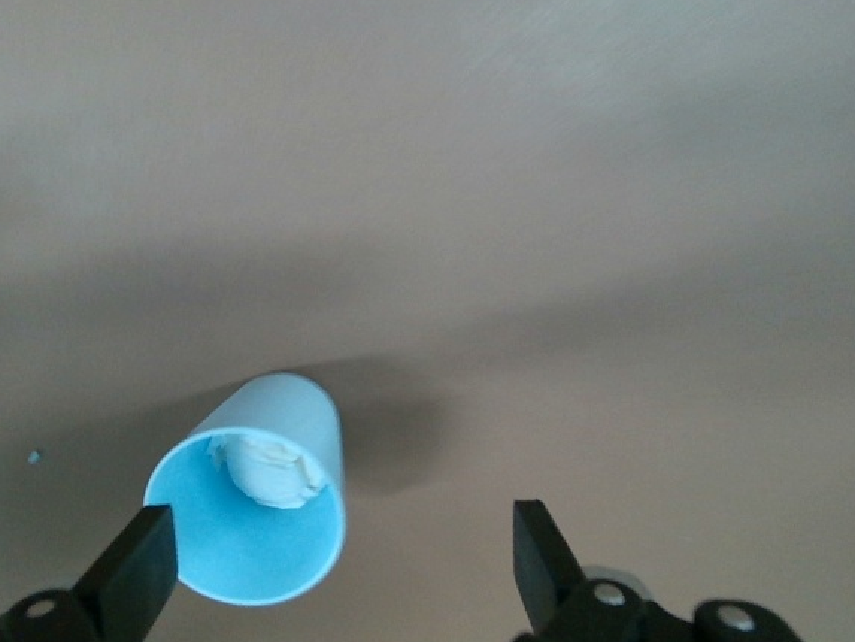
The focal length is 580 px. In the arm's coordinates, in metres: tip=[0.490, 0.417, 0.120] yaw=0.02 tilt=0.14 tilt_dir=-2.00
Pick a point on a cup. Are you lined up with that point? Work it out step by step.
Cup: pixel (248, 551)
Spot straight below the gripper: (375, 362)
Offset right in the picture ≈ -0.051 m
Offset up in the picture ≈ -0.064 m
Picture right, in the arm's axes = (cos(yaw), sin(yaw)) = (cos(0.02), sin(0.02)) = (1.000, 0.020)
Picture up, in the arm's axes = (-sin(yaw), cos(yaw)) = (-0.020, 1.000)
Move = offset right * picture right + offset up * picture up = -0.051 * (1.000, 0.020) + (-0.064) * (-0.020, 1.000) = (-0.050, -0.065) m
New position = tip + move = (0.490, 0.417) + (-0.050, -0.065) = (0.440, 0.352) m
Distance to move = sqrt((-0.050)^2 + (-0.065)^2) = 0.082 m
Lined up (within 0.02 m)? 0.082 >= 0.02, so no
